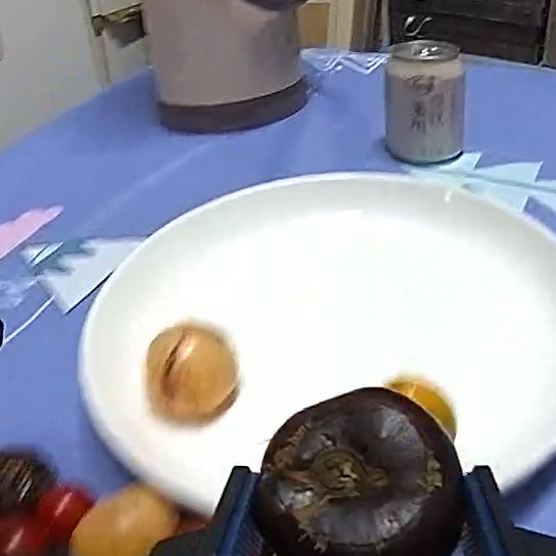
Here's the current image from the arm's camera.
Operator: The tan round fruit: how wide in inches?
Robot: 1.7
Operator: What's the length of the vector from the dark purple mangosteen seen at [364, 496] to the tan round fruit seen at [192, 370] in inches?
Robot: 7.0
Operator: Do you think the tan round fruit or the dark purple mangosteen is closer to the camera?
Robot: dark purple mangosteen
